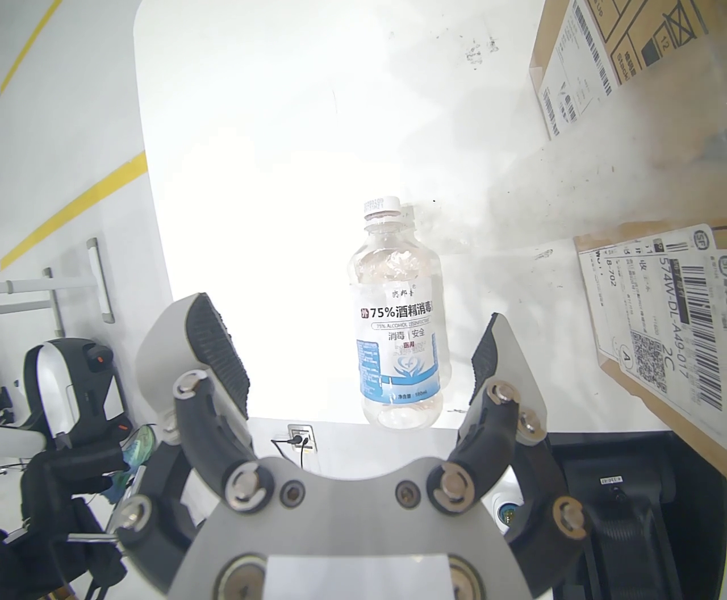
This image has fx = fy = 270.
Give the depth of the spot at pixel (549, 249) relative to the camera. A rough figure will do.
202 mm
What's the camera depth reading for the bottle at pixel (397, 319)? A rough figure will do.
193 mm
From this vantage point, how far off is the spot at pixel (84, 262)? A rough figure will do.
1444 mm
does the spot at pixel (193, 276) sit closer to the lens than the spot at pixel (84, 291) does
yes
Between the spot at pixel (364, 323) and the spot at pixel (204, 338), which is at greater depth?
the spot at pixel (364, 323)
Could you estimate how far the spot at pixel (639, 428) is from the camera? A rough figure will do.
193 mm
